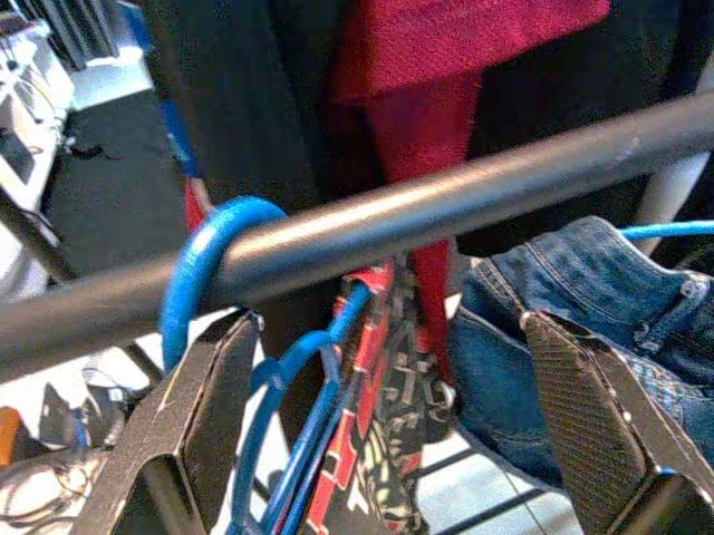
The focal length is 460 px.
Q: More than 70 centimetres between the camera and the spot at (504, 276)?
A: No
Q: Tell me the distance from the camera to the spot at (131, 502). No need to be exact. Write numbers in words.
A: Six centimetres
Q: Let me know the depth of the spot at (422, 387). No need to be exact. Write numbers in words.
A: Thirty-nine centimetres
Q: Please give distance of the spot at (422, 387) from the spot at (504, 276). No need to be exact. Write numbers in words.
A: Thirteen centimetres
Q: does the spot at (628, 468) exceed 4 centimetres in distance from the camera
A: Yes
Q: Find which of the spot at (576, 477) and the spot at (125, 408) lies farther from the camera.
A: The spot at (125, 408)
